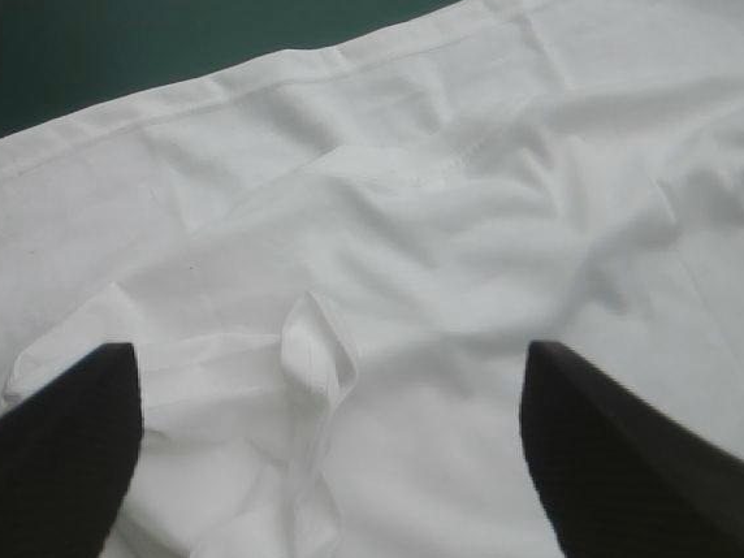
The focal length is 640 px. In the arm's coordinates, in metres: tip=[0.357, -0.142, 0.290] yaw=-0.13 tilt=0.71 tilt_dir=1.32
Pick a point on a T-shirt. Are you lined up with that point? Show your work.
T-shirt: pixel (440, 198)
Going straight down, the gripper lands at: (296, 424)
Error right in the image ~ 0.083 m
Error up in the image ~ 0.120 m
Image right, in the arm's axes = (cos(yaw), sin(yaw)) = (cos(-0.13), sin(-0.13)) = (0.992, -0.130)
Image up, in the arm's axes = (-sin(yaw), cos(yaw)) = (0.130, 0.992)
Move = error right * image right + error up * image up = 0.083 * (0.992, -0.130) + 0.120 * (0.130, 0.992) = (0.098, 0.108) m
New position = tip + move = (0.357, -0.142) + (0.098, 0.108) = (0.455, -0.034) m
Distance to move = sqrt(0.098**2 + 0.108**2) = 0.146 m
Lined up (within 0.02 m)? 0.146 >= 0.02, so no
